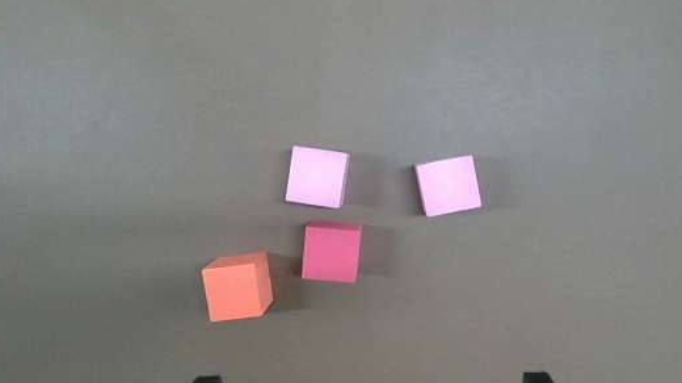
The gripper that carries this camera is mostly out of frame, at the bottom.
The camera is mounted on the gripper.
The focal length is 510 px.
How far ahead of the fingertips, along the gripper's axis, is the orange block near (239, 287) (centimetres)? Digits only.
39.7
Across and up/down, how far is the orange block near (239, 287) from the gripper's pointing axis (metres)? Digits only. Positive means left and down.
0.174, 0.089
